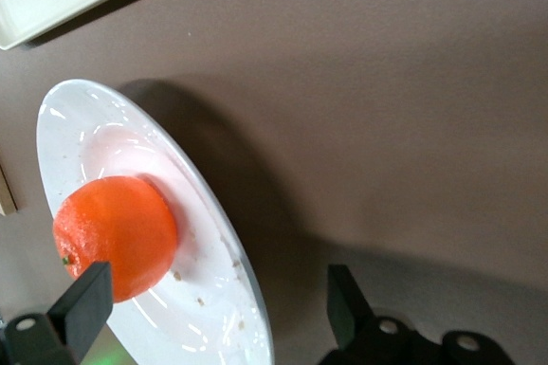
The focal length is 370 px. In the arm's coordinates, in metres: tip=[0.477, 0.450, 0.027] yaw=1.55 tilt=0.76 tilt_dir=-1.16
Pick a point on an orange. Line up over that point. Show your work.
Orange: at (115, 220)
Going straight down, the gripper lands at: (267, 236)
Gap right in the picture ~ -0.069 m
Gap up in the picture ~ 0.002 m
Picture right, in the arm's axes = (cos(yaw), sin(yaw)) = (cos(1.55), sin(1.55)) = (0.021, 1.000)
Picture up, in the arm's axes = (-sin(yaw), cos(yaw)) = (-1.000, 0.021)
Move = gap right * picture right + gap up * picture up = -0.069 * (0.021, 1.000) + 0.002 * (-1.000, 0.021) = (-0.003, -0.069) m
New position = tip + move = (0.477, 0.450) + (-0.003, -0.069) = (0.474, 0.381) m
Length of the move = sqrt((-0.003)**2 + (-0.069)**2) = 0.069 m
Lined up already (within 0.02 m)? 0.069 >= 0.02, so no
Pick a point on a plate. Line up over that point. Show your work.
Plate: at (203, 317)
Going straight down, the gripper lands at: (267, 236)
Gap right in the picture ~ -0.044 m
Gap up in the picture ~ -0.083 m
Picture right, in the arm's axes = (cos(yaw), sin(yaw)) = (cos(1.55), sin(1.55)) = (0.021, 1.000)
Picture up, in the arm's axes = (-sin(yaw), cos(yaw)) = (-1.000, 0.021)
Move = gap right * picture right + gap up * picture up = -0.044 * (0.021, 1.000) + (-0.083) * (-1.000, 0.021) = (0.082, -0.046) m
New position = tip + move = (0.477, 0.450) + (0.082, -0.046) = (0.559, 0.404) m
Length of the move = sqrt(0.082**2 + (-0.046)**2) = 0.094 m
Lined up already (within 0.02 m)? 0.094 >= 0.02, so no
